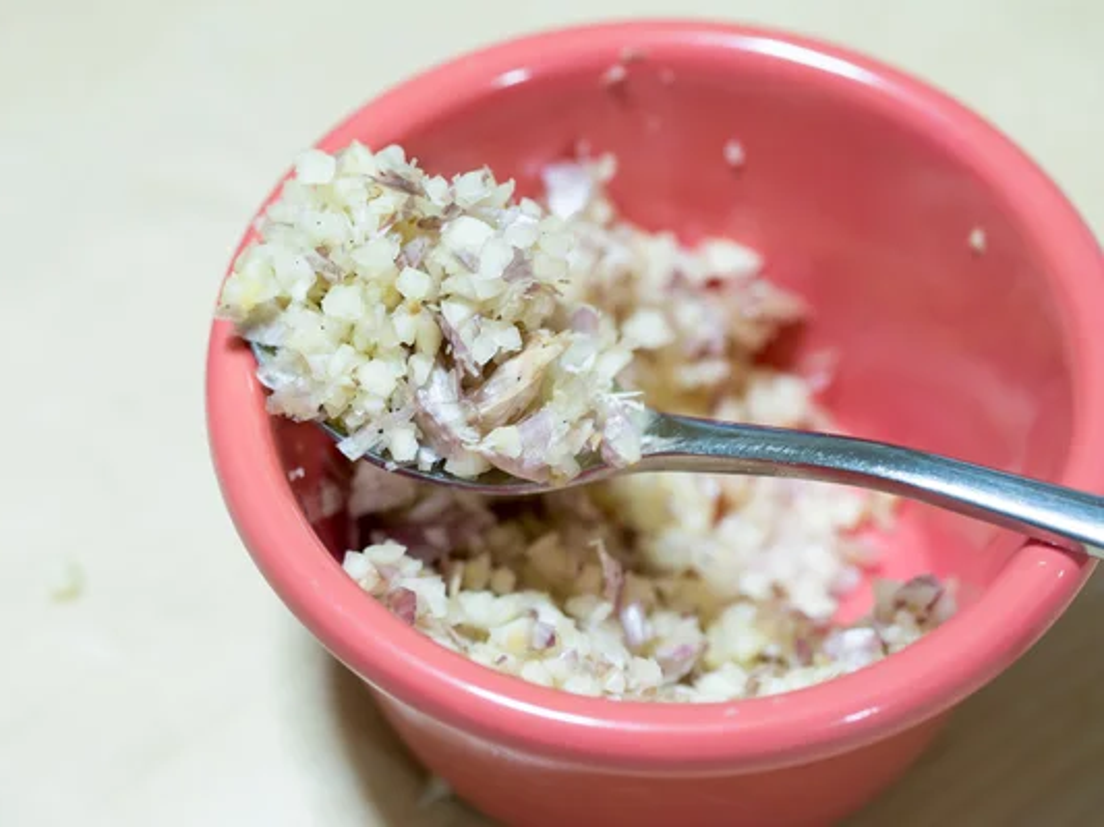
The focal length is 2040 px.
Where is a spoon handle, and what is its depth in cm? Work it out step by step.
Pixel: (881, 473)
Edges: (649, 432), (1100, 519)
Span in the image = √((1100 - 649)² + (519 - 432)²) = 459 px
Physical span ≈ 5.0 cm
Depth = focal length × physical span / span in the image = 2040 × 5.0 / 459 = 22.2 cm
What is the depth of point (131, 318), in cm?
29.7
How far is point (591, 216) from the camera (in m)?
0.265
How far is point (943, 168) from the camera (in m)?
0.248
